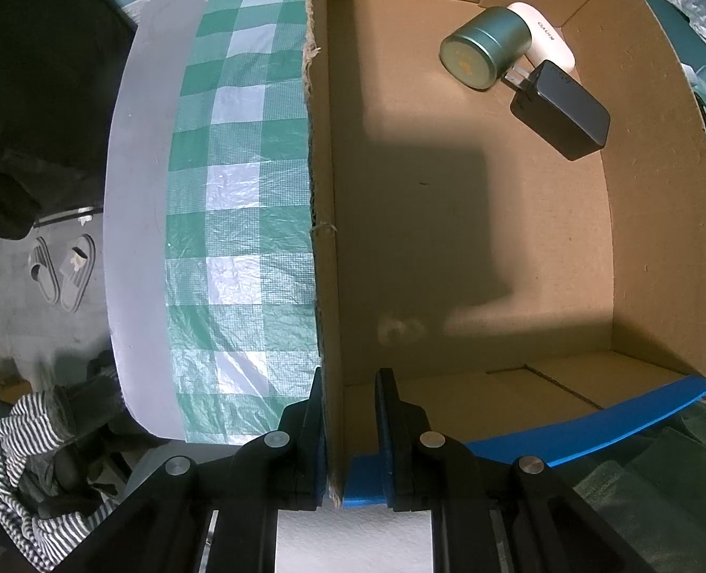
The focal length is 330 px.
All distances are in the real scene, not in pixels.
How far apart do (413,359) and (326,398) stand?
0.357ft

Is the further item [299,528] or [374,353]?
[299,528]

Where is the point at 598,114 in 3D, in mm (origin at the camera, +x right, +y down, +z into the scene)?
(168, -119, 152)

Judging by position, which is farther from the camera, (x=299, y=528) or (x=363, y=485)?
(x=299, y=528)

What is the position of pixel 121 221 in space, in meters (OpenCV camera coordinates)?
(-0.161, -0.046, 0.182)

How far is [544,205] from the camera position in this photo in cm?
19.1

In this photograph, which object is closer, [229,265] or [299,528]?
[229,265]

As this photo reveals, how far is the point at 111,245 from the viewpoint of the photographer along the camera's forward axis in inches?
7.18

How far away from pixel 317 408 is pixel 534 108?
8.51 inches

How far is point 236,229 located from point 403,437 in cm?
15.3

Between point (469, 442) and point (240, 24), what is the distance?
302 millimetres

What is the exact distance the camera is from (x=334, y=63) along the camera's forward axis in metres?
0.182

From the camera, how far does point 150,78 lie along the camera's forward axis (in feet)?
0.579

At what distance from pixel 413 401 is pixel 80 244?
1211 mm

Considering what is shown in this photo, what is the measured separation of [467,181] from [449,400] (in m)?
0.132

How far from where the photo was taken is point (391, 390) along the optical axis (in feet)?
0.348

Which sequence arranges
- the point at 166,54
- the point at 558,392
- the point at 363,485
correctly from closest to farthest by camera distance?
the point at 363,485
the point at 558,392
the point at 166,54

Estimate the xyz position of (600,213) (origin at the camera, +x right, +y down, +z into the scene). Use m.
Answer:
(0.190, -0.057, 0.193)

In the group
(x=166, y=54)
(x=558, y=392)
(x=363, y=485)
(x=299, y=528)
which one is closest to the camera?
(x=363, y=485)

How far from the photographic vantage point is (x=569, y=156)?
0.608 ft

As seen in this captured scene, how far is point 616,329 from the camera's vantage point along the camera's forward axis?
193mm

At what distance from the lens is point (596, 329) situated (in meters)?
0.197

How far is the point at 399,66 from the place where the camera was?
0.601ft
